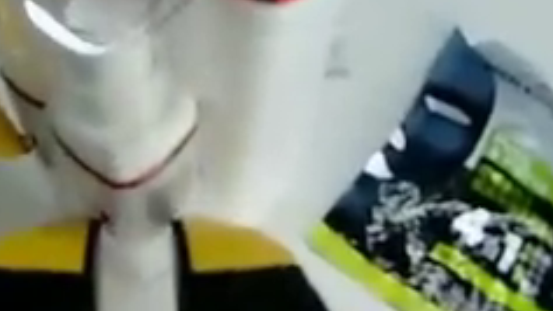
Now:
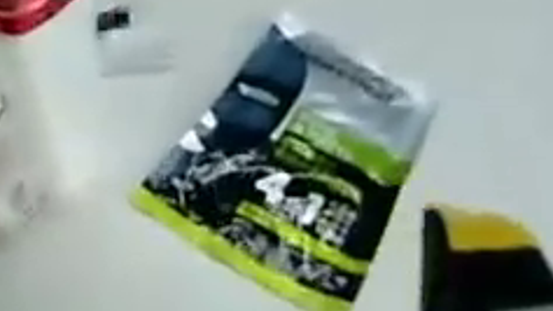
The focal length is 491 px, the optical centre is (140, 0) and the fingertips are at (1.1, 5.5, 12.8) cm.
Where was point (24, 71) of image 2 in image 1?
[258, 59]
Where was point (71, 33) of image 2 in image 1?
[322, 10]
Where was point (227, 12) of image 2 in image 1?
[402, 12]
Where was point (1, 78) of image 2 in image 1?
[203, 74]
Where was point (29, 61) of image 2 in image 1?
[270, 45]
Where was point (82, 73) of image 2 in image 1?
[310, 69]
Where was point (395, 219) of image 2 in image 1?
out of view
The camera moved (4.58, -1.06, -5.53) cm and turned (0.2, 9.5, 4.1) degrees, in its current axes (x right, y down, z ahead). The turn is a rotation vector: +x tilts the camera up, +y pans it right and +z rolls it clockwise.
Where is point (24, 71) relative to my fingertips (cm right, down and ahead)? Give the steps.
Same point in image 1: (258, 59)
Lens distortion: small
With the camera's turn undone = (258, 59) rotated by (-0.2, -9.5, -4.1) degrees = (178, 54)
Parallax in x = 178 - 24 = 154 px
Pixels from centre = 178 - 140 = 38 px
Depth = (focal length × move right - pixels from centre × move ahead) / parallax = (491 × 4.58 - 38 × (-5.53)) / 154 = (2248.78 - (-210.14)) / 154 = 2458.92 / 154 = 16.0 cm
Right of the camera = (x - centre x) × depth / focal length = (24 - 140) × 16.0 / 491 = -3.8 cm
Down from the camera = (y - centre y) × depth / focal length = (71 - 0) × 16.0 / 491 = 2.3 cm
From the fingertips = (right, down, depth) - fingertips = (-3.8, 2.3, 16.0) - (1.1, 5.5, 12.8) = (-4.9, -3.2, 3.2) cm
Would the fingertips close on that exact spot? no
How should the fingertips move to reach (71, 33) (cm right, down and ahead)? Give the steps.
Same point in image 1: (322, 10)
Lens distortion: small
With the camera's turn undone = (322, 10) rotated by (-0.2, -9.5, -4.1) degrees = (234, 2)
Parallax in x = 234 - 71 = 163 px
Pixels from centre = 234 - 140 = 94 px
Depth = (focal length × move right - pixels from centre × move ahead) / parallax = (491 × 4.58 - 94 × (-5.53)) / 163 = (2248.78 - (-519.82)) / 163 = 2768.6 / 163 = 17.0 cm
Right of the camera = (x - centre x) × depth / focal length = (71 - 140) × 17.0 / 491 = -2.4 cm
Down from the camera = (y - centre y) × depth / focal length = (33 - 0) × 17.0 / 491 = 1.1 cm
From the fingertips = (right, down, depth) - fingertips = (-2.4, 1.1, 17.0) - (1.1, 5.5, 12.8) = (-3.5, -4.4, 4.2) cm
Would the fingertips close on that exact spot? no
